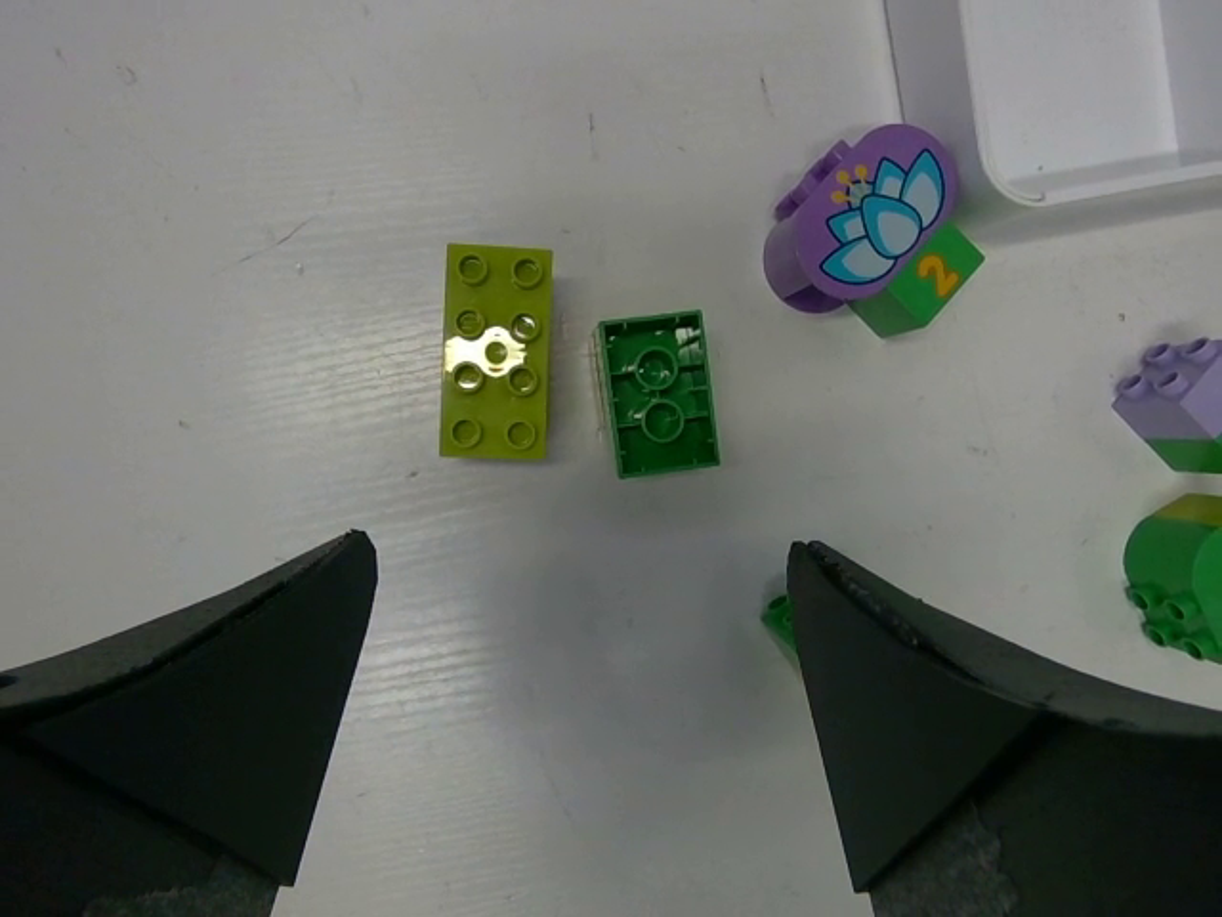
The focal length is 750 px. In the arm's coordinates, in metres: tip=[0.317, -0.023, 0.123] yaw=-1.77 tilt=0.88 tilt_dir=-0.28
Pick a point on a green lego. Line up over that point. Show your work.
Green lego: pixel (499, 287)
Spot straight below the gripper: (562, 509)
Gap right in the picture ≈ -0.020 m
Gap up in the picture ≈ 0.069 m
Picture right, in the arm's axes = (cos(yaw), sin(yaw)) = (cos(-1.77), sin(-1.77)) = (-0.198, -0.980)
Picture up, in the arm's axes = (-sin(yaw), cos(yaw)) = (0.980, -0.198)
Move = gap right × picture right + gap up × picture up = -0.020 × (-0.198, -0.980) + 0.069 × (0.980, -0.198) = (0.072, 0.006) m
New position = tip + move = (0.317, -0.023) + (0.072, 0.006) = (0.389, -0.017) m
Distance to move = √(0.072² + 0.006²) = 0.072 m
Lined up before moving (within 0.02 m)? 0.072 ≥ 0.02, so no
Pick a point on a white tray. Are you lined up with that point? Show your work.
White tray: pixel (1062, 100)
Spot straight below the gripper: (562, 509)
Gap right in the picture ≈ 0.183 m
Gap up in the picture ≈ 0.153 m
Picture right, in the arm's axes = (cos(yaw), sin(yaw)) = (cos(-1.77), sin(-1.77)) = (-0.198, -0.980)
Picture up, in the arm's axes = (-sin(yaw), cos(yaw)) = (0.980, -0.198)
Move = gap right × picture right + gap up × picture up = 0.183 × (-0.198, -0.980) + 0.153 × (0.980, -0.198) = (0.114, -0.210) m
New position = tip + move = (0.317, -0.023) + (0.114, -0.210) = (0.431, -0.233) m
Distance to move = √(0.114² + (-0.210)²) = 0.239 m
Lined up (within 0.02 m)? 0.239 ≥ 0.02, so no
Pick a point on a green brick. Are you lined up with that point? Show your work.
Green brick: pixel (944, 266)
Spot straight below the gripper: (562, 509)
Gap right in the picture ≈ 0.124 m
Gap up in the picture ≈ 0.083 m
Picture right, in the arm's axes = (cos(yaw), sin(yaw)) = (cos(-1.77), sin(-1.77)) = (-0.198, -0.980)
Picture up, in the arm's axes = (-sin(yaw), cos(yaw)) = (0.980, -0.198)
Move = gap right × picture right + gap up × picture up = 0.124 × (-0.198, -0.980) + 0.083 × (0.980, -0.198) = (0.057, -0.138) m
New position = tip + move = (0.317, -0.023) + (0.057, -0.138) = (0.374, -0.161) m
Distance to move = √(0.057² + (-0.138)²) = 0.149 m
Lined up (within 0.02 m)? 0.149 ≥ 0.02, so no
